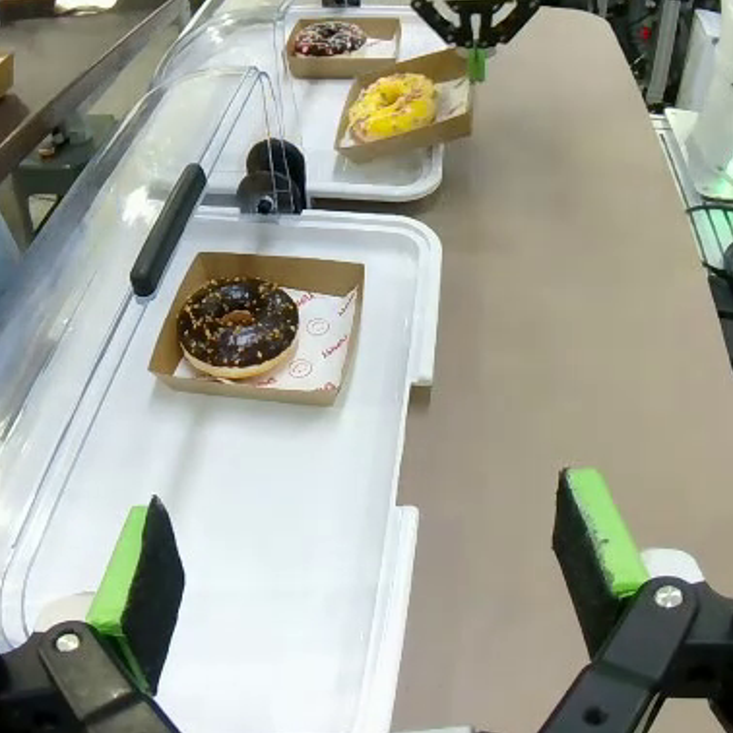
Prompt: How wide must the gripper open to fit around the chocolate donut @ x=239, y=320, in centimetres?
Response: 9.5 centimetres

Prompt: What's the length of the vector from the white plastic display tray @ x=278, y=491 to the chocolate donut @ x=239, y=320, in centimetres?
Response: 14.6 centimetres

